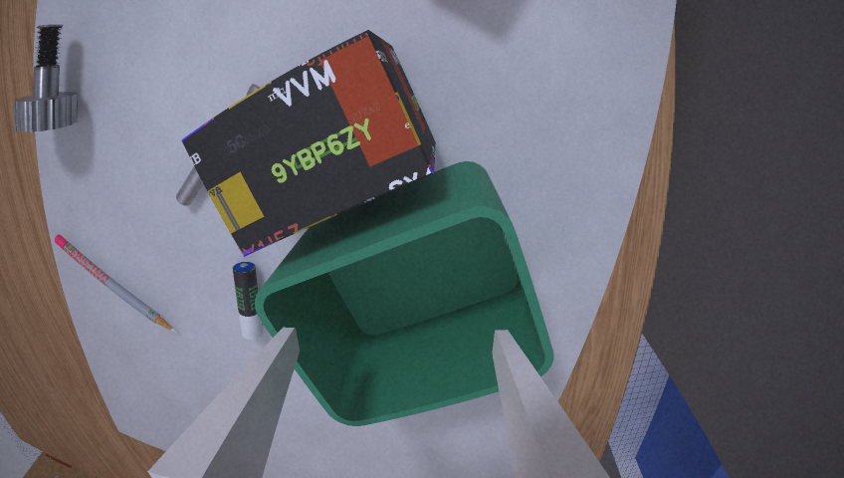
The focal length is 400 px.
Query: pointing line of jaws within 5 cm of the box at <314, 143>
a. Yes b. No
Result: b
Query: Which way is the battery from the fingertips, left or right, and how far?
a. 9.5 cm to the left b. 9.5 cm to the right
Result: a
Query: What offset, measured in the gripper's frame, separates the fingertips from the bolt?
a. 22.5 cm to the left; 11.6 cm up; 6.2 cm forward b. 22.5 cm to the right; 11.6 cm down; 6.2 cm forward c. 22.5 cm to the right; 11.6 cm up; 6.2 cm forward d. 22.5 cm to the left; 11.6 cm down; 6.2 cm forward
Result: a
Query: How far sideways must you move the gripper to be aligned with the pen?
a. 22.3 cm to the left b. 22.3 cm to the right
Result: a
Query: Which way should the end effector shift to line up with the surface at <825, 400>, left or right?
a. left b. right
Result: b
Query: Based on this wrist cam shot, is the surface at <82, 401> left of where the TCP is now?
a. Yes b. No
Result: a
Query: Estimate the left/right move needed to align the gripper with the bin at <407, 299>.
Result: 0.2 cm to the right
